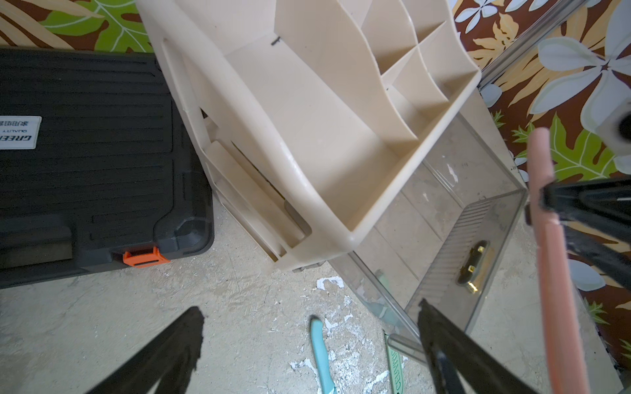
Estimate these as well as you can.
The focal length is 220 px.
What lateral offset separates the beige organizer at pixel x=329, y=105 from the gripper's fingertips in m? Answer: right by 0.012
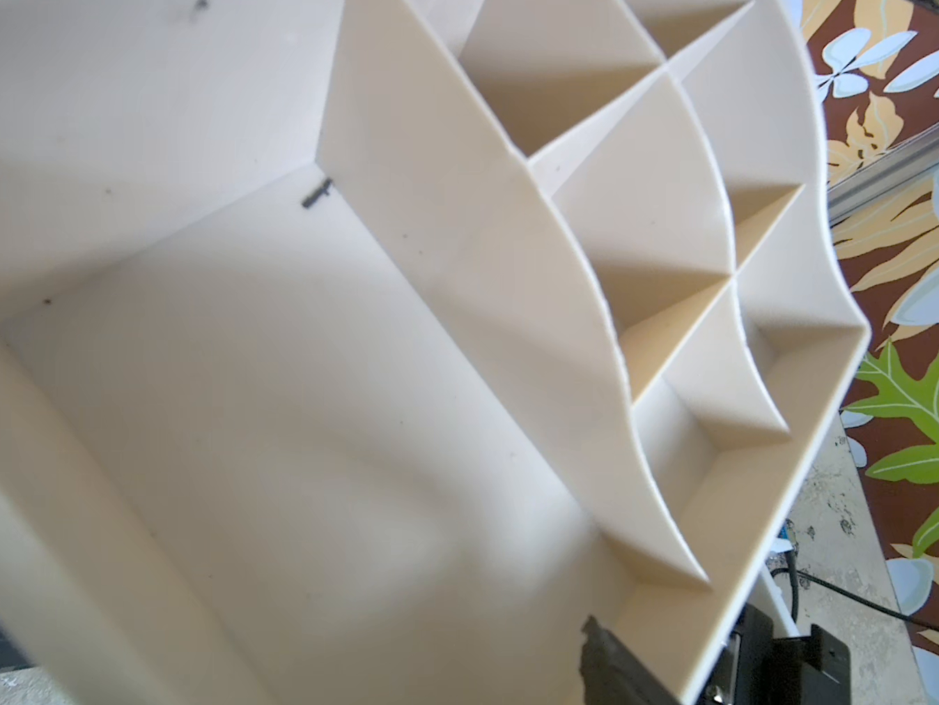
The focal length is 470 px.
What lateral offset separates the beige organizer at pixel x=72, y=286 from the gripper's fingertips in m? Answer: left by 0.067
